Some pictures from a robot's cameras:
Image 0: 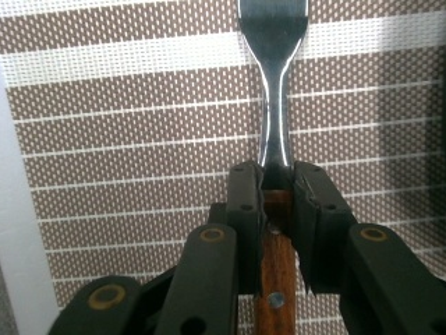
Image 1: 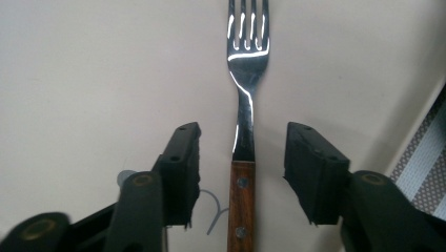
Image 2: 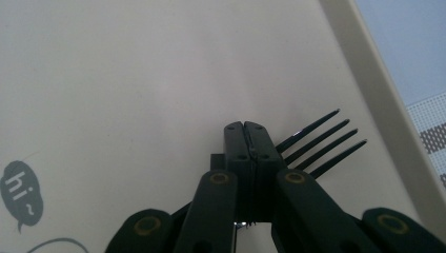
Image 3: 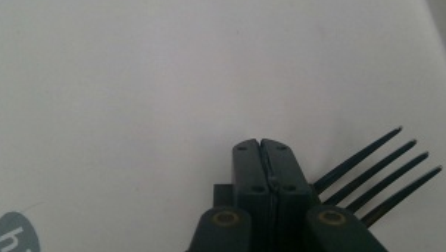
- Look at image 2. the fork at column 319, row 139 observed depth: 11 cm
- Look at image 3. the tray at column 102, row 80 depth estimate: 13 cm
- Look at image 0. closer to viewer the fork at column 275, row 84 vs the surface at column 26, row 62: the fork at column 275, row 84
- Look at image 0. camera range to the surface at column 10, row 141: 12 cm
